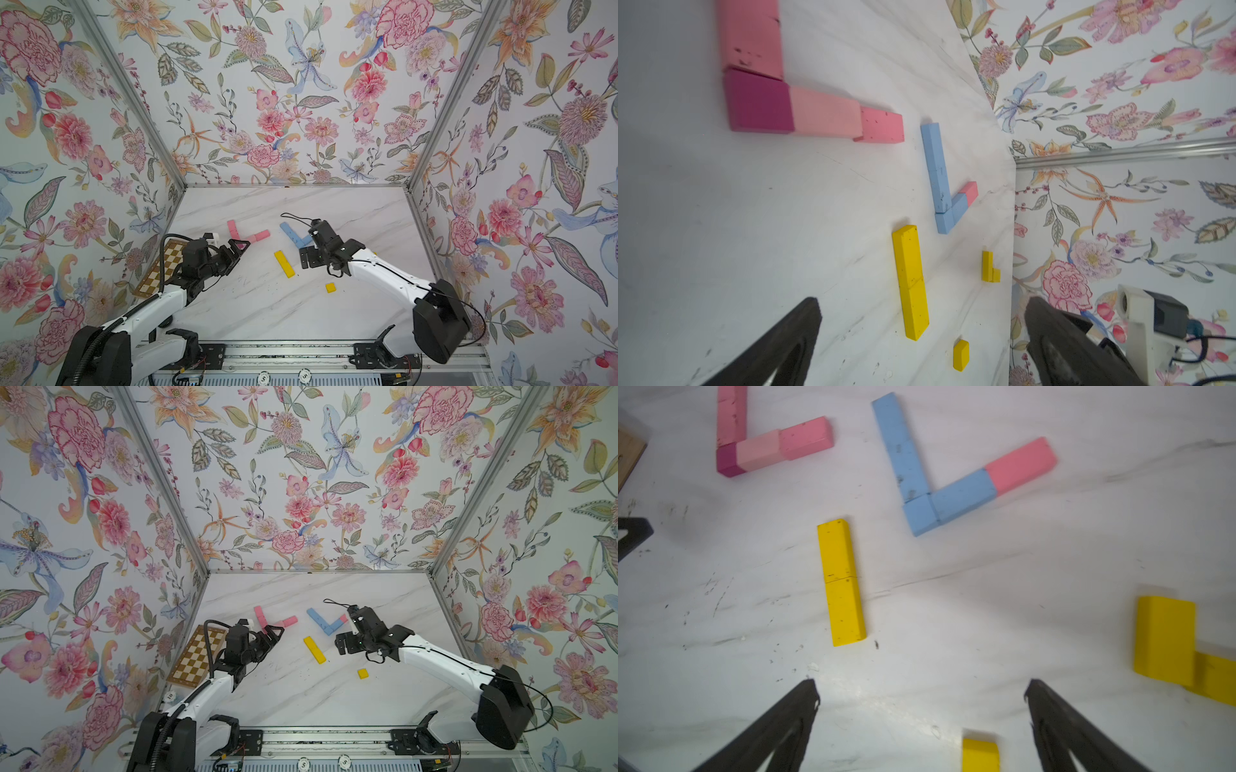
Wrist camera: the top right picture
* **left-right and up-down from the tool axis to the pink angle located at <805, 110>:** left: 0.08 meters and up: 0.07 meters
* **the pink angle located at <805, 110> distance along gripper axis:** 0.10 meters
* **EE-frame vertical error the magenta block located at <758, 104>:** up: 0.07 meters
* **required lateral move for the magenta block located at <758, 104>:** left
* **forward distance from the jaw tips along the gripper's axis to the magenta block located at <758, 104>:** 0.07 meters
